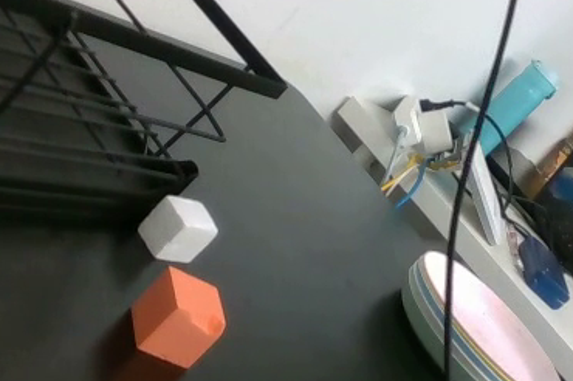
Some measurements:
- In the frame, is the rack at [27, 124] to the right or to the left of the orange block at [178, 318]?
- Left
- how far and which way, in camera directions (left/right, up/down, forward/back), is the white block at [178, 228] from the rack at [27, 124]? Roughly is fine.
- Right 94 millimeters; down 67 millimeters; forward 10 millimeters
- I need the image direction: is the rack at [27, 124] up or down from the orange block at [178, 318] in this shot?
- Up
- Is the width of the orange block at [178, 318] under 20 millimeters? Reply YES or NO.
- NO
- Is the white block at [178, 228] too wide for a parallel gripper with a 20 millimeters stroke? Reply YES or NO.
- YES
